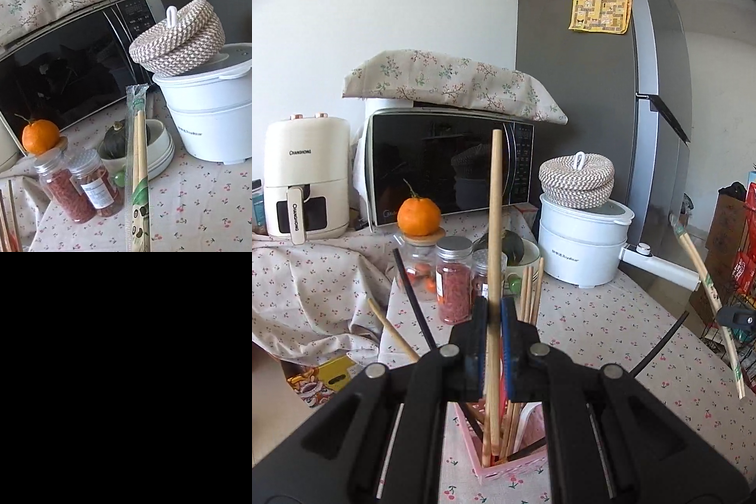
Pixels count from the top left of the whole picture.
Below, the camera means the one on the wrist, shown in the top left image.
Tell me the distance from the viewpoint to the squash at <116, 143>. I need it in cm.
Roughly 49.6 centimeters.

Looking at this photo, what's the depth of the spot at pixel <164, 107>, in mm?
About 735 millimeters.

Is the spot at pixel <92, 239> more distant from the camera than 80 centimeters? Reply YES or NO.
NO.

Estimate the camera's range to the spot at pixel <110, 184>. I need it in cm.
44.1 centimeters.

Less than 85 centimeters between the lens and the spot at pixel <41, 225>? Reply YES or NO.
YES.

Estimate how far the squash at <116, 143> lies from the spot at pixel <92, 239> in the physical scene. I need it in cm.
Approximately 18.8 centimeters.

